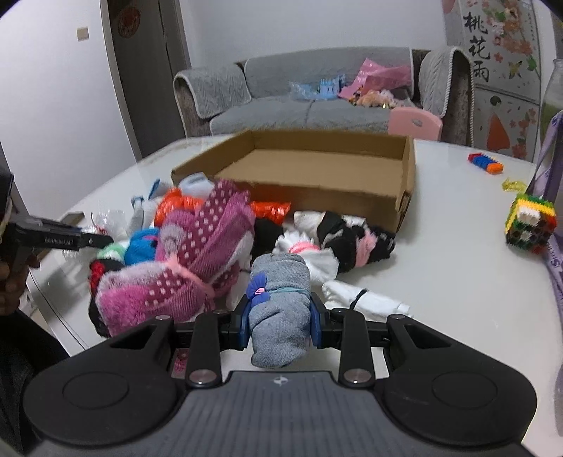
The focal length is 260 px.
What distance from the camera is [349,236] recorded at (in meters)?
0.20

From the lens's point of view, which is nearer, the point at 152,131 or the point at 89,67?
the point at 89,67

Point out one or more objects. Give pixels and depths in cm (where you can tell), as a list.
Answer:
- rolled grey sock (280, 302): 11.9 cm
- colourful block cube (531, 225)

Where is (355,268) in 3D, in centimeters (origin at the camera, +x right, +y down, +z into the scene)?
(7.1, 2.8, 24.1)

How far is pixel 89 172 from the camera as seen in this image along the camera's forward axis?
3.992 ft

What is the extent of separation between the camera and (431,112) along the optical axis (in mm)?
893

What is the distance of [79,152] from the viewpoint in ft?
3.70

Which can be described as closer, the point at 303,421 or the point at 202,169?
the point at 303,421

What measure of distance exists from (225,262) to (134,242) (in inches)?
4.66

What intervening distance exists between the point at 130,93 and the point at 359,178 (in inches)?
101.39

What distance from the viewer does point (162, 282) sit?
15.9cm

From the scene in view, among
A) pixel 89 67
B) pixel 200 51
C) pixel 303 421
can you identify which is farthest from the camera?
pixel 200 51

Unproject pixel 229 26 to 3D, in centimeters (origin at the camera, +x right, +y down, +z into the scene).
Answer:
(-38.9, -163.1, 148.8)

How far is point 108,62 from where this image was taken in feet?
3.59

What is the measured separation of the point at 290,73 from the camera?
1.51m

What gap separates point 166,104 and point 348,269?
2386 millimetres

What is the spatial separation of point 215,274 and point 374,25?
6.057 ft

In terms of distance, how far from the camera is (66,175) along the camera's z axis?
1.08m
